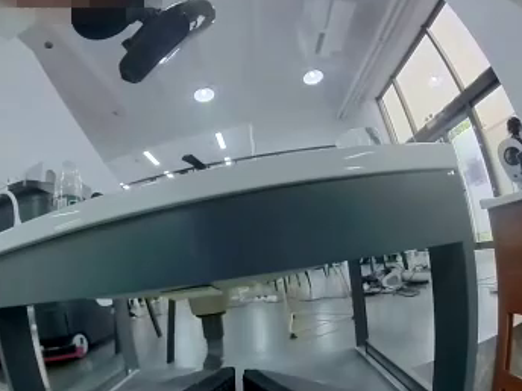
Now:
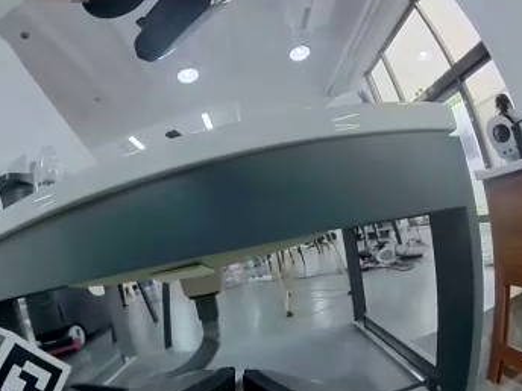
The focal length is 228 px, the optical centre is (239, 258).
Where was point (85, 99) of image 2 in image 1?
[104, 112]
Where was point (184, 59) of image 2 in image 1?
[200, 79]
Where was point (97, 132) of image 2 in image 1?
[114, 145]
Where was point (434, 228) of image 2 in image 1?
[432, 261]
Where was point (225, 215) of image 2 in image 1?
[234, 246]
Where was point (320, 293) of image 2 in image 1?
[325, 316]
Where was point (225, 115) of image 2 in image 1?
[238, 136]
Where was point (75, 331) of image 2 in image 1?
[78, 339]
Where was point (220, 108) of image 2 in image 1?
[234, 128]
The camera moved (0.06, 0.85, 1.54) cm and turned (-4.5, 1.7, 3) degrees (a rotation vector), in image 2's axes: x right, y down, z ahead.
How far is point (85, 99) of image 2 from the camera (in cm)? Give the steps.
In image 1: (104, 112)
Lens distortion: too large to triangulate
Estimated depth ~ 427.3 cm
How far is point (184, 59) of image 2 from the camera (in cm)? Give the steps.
In image 1: (200, 79)
Lens distortion: too large to triangulate
Estimated depth ~ 417.0 cm
